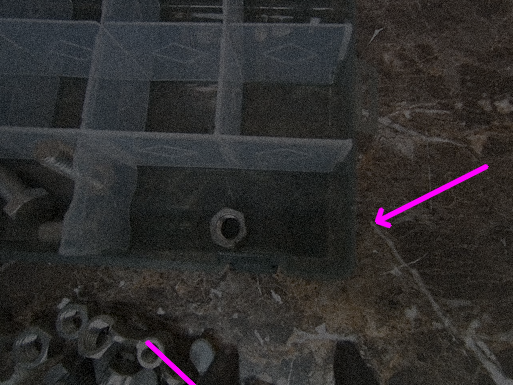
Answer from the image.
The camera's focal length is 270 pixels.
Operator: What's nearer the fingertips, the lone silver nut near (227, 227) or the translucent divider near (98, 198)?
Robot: Go with the lone silver nut.
